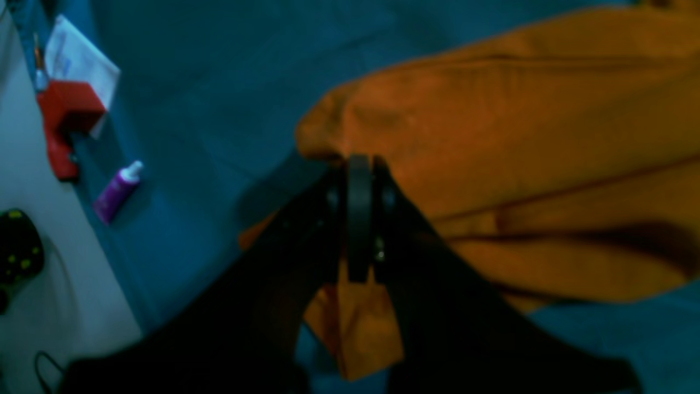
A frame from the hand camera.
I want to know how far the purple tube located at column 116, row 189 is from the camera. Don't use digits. Ten inches
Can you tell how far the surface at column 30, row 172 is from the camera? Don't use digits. Twelve inches
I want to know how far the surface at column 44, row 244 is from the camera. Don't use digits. Thirteen inches
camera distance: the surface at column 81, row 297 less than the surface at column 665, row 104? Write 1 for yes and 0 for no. 0
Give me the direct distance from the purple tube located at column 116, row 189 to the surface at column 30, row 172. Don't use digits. Six inches
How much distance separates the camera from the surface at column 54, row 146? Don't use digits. Ten inches
